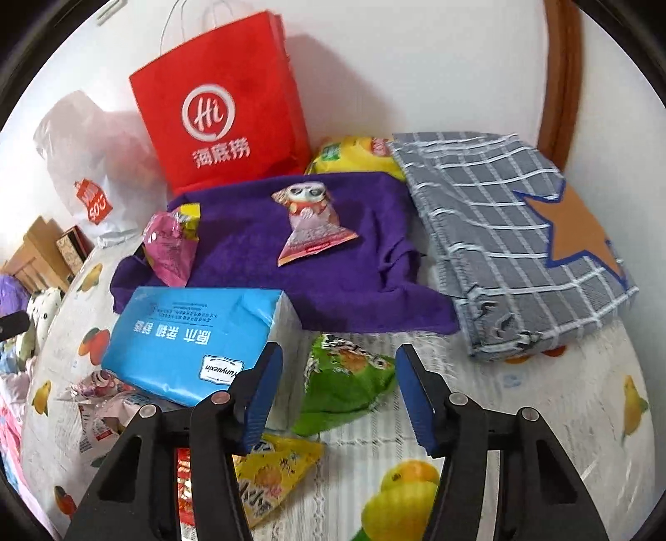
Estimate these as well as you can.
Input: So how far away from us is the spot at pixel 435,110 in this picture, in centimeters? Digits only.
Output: 34.0
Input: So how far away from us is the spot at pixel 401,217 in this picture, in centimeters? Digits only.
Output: 23.3
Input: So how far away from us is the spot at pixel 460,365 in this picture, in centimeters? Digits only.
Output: 17.1
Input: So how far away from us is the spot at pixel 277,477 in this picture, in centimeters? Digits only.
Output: 10.7
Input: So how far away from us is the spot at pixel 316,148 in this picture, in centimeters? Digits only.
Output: 40.3
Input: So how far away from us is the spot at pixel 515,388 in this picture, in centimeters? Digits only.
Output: 14.9
